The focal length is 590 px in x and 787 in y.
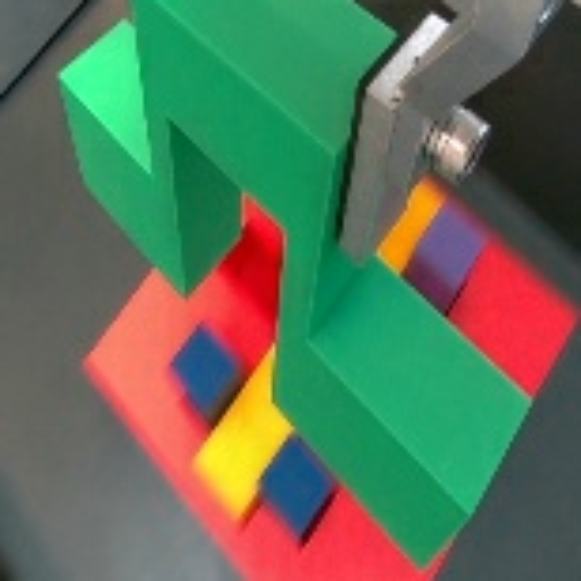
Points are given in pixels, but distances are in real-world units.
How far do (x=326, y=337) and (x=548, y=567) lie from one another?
1.048ft

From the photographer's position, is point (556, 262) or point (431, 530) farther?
point (556, 262)

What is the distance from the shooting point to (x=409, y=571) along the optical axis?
1.175ft

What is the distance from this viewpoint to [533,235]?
1.532 ft

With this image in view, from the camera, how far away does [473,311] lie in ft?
1.302

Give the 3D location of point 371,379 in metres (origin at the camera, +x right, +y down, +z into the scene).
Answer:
(0.021, 0.017, 0.159)

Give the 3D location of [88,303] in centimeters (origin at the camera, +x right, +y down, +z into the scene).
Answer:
(-16.1, 0.8, 45.7)

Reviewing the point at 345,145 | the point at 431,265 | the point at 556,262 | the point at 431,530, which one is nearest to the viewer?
the point at 345,145

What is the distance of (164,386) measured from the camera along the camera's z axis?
0.385 m

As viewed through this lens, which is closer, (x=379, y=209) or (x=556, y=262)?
(x=379, y=209)

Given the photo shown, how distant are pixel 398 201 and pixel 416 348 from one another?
2.04 inches

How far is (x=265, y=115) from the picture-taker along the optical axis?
12.4 cm

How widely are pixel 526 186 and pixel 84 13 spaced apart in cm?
39.9

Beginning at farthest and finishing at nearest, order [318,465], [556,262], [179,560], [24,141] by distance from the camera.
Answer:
1. [24,141]
2. [556,262]
3. [179,560]
4. [318,465]

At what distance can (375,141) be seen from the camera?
10.9 cm

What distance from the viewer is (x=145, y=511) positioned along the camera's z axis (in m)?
0.417

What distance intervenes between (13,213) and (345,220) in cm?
42.8

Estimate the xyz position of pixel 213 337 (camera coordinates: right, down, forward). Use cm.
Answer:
(-4.5, 2.0, 33.7)

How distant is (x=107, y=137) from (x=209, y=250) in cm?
4.6

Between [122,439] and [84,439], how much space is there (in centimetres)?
2.9

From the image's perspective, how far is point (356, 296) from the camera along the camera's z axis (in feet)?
0.555

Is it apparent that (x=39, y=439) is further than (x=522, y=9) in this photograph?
Yes

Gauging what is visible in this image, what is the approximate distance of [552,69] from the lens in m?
0.382
